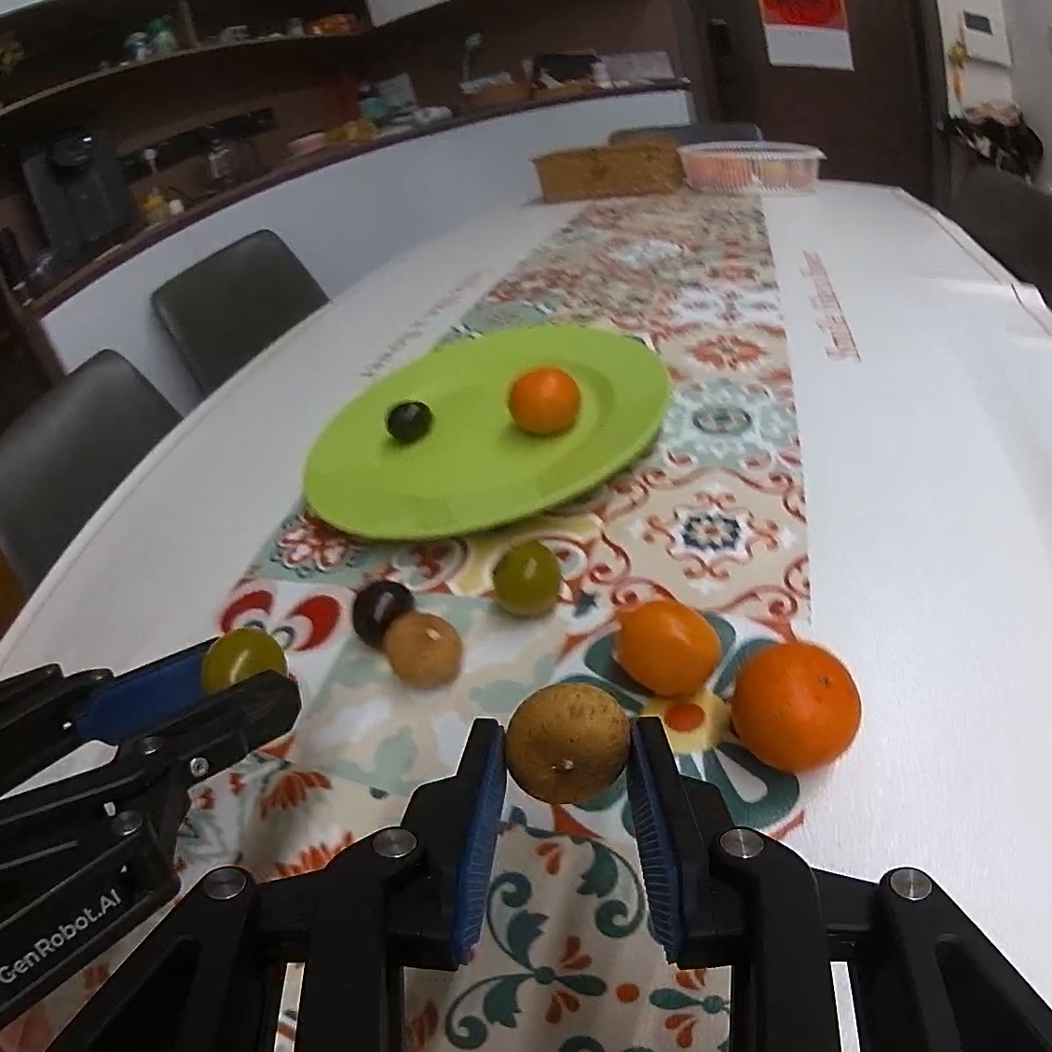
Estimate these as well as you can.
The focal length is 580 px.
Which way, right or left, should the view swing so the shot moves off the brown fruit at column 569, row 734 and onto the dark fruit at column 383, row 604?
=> left
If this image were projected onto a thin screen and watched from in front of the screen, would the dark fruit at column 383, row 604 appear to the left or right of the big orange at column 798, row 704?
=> left
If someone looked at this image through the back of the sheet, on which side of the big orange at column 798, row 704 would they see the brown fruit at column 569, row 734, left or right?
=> right
